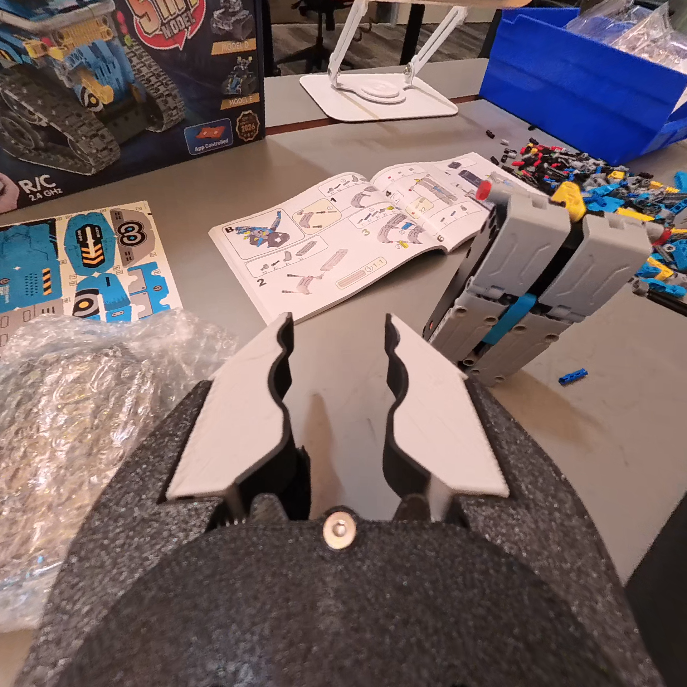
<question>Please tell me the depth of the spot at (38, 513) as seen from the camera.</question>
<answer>roughly 10 centimeters</answer>
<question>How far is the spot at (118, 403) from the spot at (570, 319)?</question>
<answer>roughly 21 centimeters</answer>
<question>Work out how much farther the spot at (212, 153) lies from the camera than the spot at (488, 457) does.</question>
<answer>roughly 25 centimeters</answer>
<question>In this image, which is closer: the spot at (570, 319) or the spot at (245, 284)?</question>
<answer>the spot at (570, 319)</answer>
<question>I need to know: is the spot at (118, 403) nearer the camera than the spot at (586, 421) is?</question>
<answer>yes</answer>
